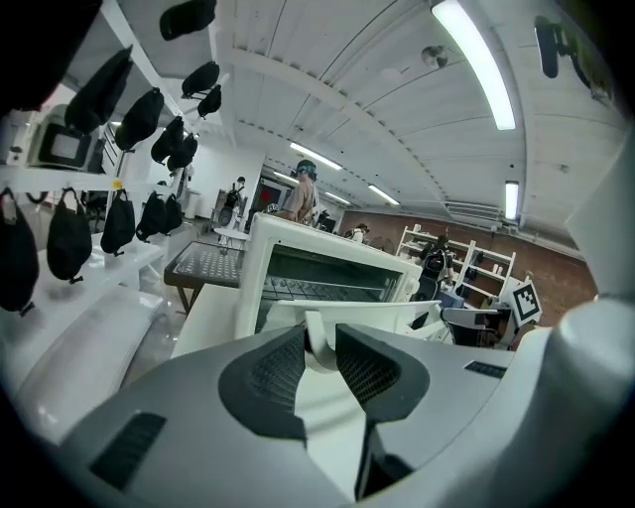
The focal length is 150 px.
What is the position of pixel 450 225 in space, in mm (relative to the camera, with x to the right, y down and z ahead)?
(3546, -719, 3214)

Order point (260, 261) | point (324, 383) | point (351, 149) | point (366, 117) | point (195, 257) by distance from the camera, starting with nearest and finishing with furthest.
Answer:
point (260, 261)
point (324, 383)
point (195, 257)
point (366, 117)
point (351, 149)

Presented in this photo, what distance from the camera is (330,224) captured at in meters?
5.278

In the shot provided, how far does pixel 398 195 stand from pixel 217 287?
16.560 ft

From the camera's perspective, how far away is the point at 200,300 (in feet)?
1.138

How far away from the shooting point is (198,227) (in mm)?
3213

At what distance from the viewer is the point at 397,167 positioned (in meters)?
2.806

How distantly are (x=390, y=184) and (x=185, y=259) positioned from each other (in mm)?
4572

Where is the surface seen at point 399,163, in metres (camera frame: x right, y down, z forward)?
(1.674, -1.853, 2.615)

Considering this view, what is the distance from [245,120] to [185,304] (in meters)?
3.743

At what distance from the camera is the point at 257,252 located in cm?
18.6

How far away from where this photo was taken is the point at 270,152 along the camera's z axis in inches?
152.93

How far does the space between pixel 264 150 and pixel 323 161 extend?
7.342 feet

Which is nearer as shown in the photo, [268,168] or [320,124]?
[320,124]

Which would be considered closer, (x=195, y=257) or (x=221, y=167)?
(x=195, y=257)

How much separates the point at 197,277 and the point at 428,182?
152.83 inches

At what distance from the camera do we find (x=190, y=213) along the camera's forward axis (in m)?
3.246

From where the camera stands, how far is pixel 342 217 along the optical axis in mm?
6020

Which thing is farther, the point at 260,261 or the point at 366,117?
the point at 366,117

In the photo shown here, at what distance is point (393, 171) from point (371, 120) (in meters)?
1.625

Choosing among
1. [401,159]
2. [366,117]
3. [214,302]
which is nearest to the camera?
[214,302]

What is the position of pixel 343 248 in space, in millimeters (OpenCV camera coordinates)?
(41, -6, 242)

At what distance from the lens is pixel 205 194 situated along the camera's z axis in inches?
133.16
